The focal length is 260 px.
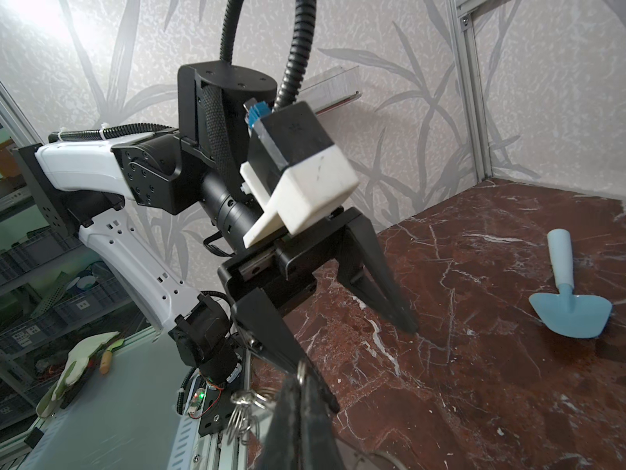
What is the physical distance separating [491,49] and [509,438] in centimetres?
72.6

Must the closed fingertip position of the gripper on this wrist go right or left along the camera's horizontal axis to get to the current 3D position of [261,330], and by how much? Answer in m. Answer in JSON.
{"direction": "left", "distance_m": 0.022}

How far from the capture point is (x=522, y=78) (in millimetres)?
605

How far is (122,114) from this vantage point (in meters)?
0.595

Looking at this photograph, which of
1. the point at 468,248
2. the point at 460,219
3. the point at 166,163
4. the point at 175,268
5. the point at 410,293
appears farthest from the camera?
the point at 175,268

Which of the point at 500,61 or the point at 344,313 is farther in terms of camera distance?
the point at 500,61

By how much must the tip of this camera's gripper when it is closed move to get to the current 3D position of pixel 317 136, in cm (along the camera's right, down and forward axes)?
(0.9, -9.1, 2.0)

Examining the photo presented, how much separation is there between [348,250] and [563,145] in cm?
65.0

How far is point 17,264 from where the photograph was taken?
1.659 metres

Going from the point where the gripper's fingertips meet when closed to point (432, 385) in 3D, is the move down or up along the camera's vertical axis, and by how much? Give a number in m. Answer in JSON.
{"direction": "down", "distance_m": 0.127}

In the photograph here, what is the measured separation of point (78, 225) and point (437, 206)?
761 mm

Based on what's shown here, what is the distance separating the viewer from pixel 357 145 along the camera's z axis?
72.6 cm

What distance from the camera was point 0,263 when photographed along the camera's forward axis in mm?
1639

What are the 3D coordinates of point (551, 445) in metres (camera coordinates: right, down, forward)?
(0.220, 0.182, 0.259)

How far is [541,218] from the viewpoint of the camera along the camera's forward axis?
531 millimetres

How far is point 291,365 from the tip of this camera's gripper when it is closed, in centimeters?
5.6

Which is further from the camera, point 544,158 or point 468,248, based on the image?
point 544,158

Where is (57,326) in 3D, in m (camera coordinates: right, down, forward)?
(-1.866, 0.626, 1.800)

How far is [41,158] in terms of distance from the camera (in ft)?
0.965

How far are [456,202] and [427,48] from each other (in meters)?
0.367

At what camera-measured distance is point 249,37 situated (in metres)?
0.601

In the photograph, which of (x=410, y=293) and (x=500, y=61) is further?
(x=500, y=61)

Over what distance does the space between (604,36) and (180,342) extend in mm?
811

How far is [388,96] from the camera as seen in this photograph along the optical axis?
70.1cm

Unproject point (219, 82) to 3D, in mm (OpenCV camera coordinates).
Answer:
(-63, -95, 173)

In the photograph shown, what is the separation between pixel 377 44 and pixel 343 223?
2.120 ft

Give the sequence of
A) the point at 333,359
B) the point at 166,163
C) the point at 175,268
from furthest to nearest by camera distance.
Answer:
the point at 175,268
the point at 333,359
the point at 166,163
